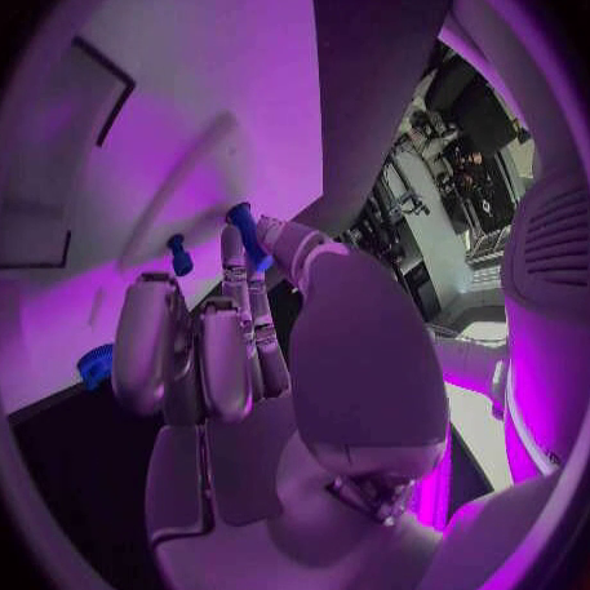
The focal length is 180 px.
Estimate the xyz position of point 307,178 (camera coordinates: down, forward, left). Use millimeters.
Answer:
(-92, 156, -13)

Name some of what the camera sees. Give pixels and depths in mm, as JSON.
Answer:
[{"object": "small blue peg", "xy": [245, 229], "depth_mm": 116}]

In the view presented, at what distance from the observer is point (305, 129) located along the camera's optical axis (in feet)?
0.32

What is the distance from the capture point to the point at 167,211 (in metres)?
0.08

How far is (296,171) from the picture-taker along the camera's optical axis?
0.439 feet

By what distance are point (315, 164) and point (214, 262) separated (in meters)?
0.13

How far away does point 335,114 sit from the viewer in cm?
9.7

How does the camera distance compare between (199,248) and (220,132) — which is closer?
(220,132)

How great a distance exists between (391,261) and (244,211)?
1.845 ft

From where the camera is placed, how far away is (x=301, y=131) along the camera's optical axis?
0.10m

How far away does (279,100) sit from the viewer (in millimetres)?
68

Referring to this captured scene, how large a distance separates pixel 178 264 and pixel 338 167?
0.18 m

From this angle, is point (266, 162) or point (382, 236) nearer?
point (266, 162)

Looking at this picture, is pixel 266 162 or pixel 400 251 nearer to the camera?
pixel 266 162

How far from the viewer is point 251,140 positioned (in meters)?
0.08

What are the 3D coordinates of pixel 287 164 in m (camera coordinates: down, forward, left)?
(-0.081, 0.119, 0.006)

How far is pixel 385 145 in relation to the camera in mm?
184

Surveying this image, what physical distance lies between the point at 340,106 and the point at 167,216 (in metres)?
0.13
